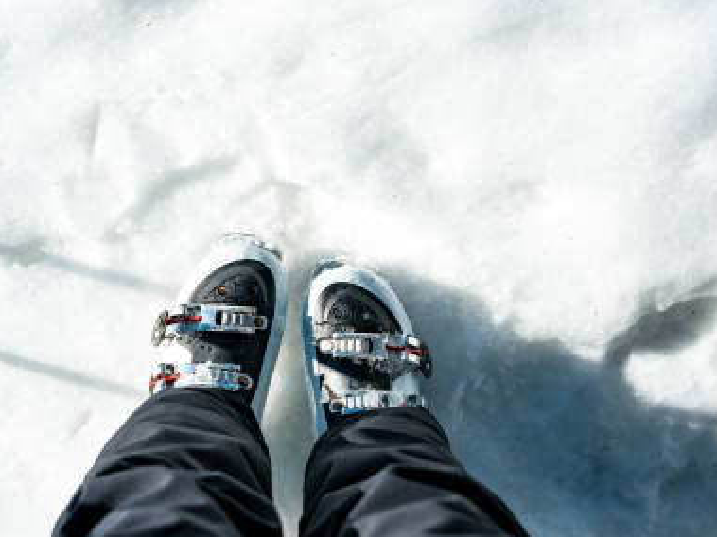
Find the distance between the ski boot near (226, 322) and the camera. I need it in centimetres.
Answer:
75.7 centimetres.
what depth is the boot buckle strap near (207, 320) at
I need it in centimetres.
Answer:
75.5 centimetres.
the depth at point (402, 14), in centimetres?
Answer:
74.3 centimetres.
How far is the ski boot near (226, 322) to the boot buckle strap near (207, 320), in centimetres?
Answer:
1.9 centimetres.
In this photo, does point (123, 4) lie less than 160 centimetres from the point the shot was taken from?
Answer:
Yes.
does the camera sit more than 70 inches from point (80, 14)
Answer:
No.
